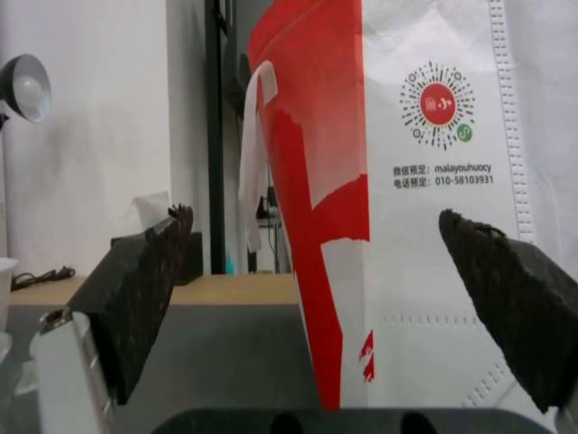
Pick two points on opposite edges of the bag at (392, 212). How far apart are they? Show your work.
True size ~ 16.9 cm
Endpoints: (283, 221), (528, 202)
Size in pixels = sqrt((528 - 283)**2 + (221 - 202)**2) = 246 px
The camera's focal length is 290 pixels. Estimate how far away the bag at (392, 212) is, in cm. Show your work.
Distance from the camera = focal length * true size / size in pixels = 290 * 16.9 / 246 = 19.9 cm
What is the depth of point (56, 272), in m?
0.859
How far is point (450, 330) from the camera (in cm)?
17.5
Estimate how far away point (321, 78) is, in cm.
21.6
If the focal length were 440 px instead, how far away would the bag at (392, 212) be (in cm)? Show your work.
Distance from the camera = focal length * true size / size in pixels = 440 * 16.9 / 246 = 30.2 cm
